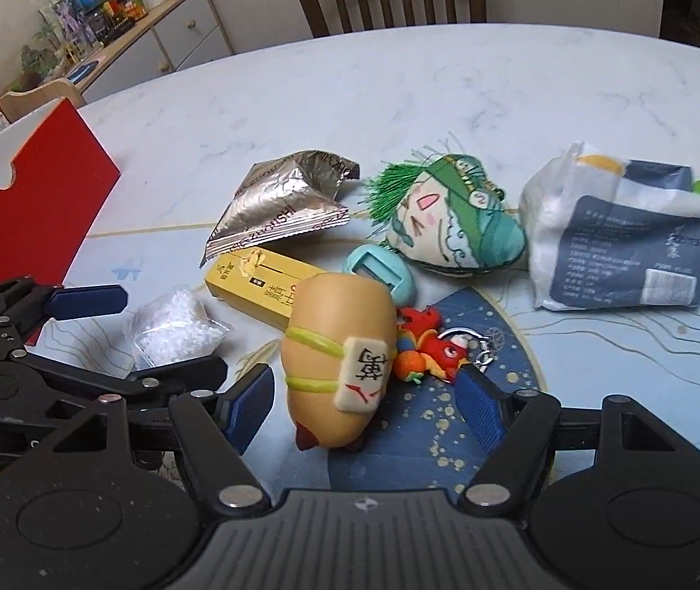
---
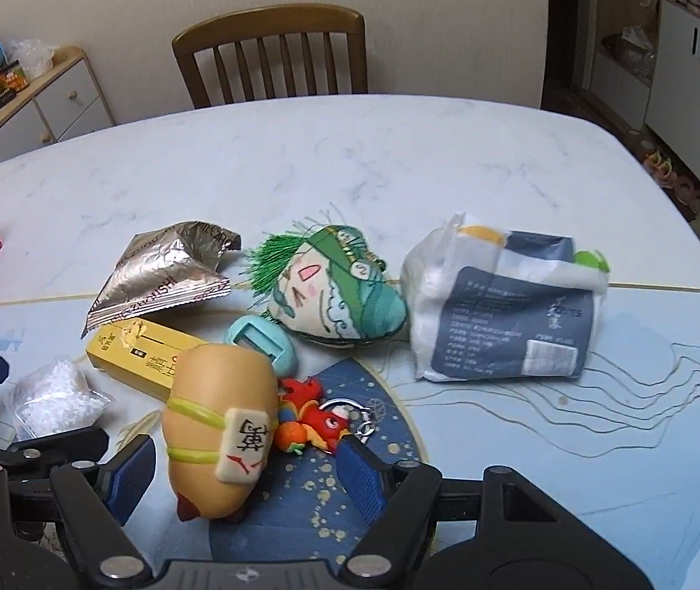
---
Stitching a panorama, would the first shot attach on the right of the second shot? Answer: No.
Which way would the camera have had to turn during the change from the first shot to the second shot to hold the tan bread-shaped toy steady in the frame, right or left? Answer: Left.
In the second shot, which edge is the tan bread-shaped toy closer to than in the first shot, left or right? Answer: Left.
